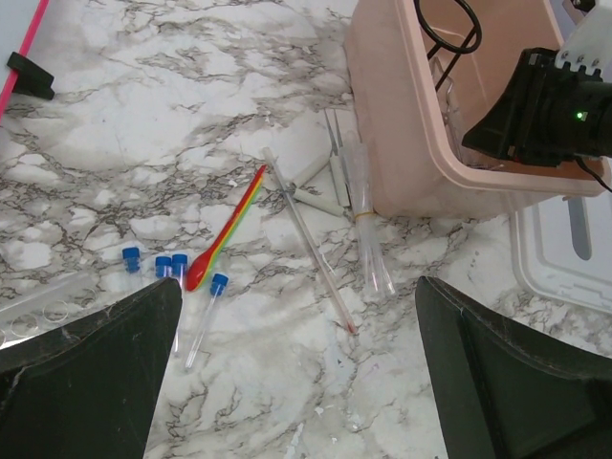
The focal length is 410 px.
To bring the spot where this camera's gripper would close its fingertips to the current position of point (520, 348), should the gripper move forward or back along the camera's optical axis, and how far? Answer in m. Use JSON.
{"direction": "back", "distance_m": 0.068}

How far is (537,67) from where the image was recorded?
0.35 metres

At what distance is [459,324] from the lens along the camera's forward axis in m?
0.10

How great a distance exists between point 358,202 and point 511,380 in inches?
13.77

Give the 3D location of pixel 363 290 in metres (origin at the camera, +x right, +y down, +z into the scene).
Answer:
(0.059, 0.061, 0.416)

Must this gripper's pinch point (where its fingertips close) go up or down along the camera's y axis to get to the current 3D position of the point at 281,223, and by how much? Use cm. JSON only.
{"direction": "up", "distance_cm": 2.7}

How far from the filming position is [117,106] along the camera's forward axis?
0.38 m

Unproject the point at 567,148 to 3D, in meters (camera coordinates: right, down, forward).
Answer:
(0.225, -0.069, 0.346)

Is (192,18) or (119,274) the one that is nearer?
(119,274)

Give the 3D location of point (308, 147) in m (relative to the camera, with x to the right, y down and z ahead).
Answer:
(0.003, -0.088, 0.447)

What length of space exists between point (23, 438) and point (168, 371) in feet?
0.91

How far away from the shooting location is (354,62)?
0.48 metres

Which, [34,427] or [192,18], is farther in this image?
[192,18]

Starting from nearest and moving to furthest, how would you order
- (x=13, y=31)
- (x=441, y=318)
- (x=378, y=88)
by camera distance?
(x=441, y=318) → (x=13, y=31) → (x=378, y=88)

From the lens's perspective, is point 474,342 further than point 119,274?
No

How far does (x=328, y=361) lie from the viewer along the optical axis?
0.38 meters

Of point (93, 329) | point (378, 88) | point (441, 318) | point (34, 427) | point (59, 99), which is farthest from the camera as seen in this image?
point (378, 88)

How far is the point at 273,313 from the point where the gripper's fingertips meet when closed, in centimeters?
23.3

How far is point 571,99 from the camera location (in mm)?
329

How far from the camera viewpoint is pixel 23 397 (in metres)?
0.07

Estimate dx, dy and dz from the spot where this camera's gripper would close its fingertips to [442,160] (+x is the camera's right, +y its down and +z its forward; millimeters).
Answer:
(107, -74, 166)

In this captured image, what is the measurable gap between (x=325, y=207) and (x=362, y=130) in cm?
10.6

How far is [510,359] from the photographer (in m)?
0.08

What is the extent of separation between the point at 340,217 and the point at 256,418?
0.680ft

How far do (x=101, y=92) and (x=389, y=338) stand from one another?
1.172 feet

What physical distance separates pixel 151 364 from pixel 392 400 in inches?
12.57

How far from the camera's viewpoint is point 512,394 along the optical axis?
3.07 inches
